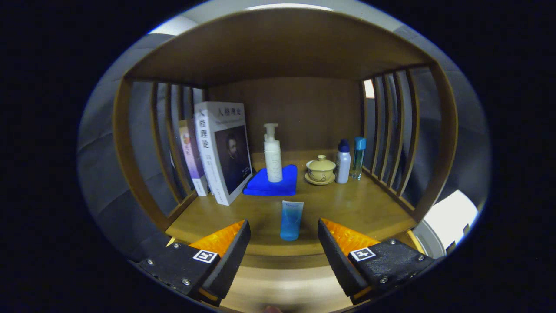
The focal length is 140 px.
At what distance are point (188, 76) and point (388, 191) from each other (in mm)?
595

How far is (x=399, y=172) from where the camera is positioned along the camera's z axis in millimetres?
253

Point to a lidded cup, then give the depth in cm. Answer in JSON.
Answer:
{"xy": [321, 169], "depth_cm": 34.9}

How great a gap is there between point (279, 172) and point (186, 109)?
329 millimetres

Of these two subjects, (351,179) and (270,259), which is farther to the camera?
(351,179)

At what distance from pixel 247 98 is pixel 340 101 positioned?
0.297 meters

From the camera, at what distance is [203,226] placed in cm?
23.4

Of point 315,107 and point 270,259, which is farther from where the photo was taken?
point 315,107

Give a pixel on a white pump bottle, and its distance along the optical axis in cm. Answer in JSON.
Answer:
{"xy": [273, 154], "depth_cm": 35.9}

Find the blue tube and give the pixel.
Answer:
(291, 220)

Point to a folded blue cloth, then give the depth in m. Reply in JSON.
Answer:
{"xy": [269, 186], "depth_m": 0.353}

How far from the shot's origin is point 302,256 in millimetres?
171

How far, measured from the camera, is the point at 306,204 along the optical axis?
0.303 meters

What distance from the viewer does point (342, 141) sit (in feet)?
1.139

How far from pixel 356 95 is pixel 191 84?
52.0cm

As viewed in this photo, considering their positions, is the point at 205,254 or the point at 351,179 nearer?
the point at 205,254

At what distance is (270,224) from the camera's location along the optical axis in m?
0.248

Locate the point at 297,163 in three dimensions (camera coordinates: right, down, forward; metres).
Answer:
(0.053, 0.004, 0.480)

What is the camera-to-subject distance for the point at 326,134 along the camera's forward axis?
44.3cm

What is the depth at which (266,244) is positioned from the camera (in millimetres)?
200

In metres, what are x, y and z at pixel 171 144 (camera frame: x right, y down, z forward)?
(-0.252, -0.047, 0.251)
